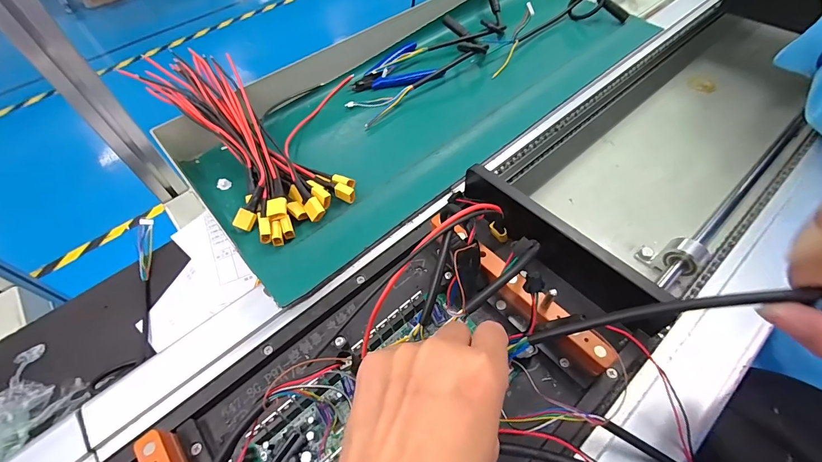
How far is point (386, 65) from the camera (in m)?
0.46
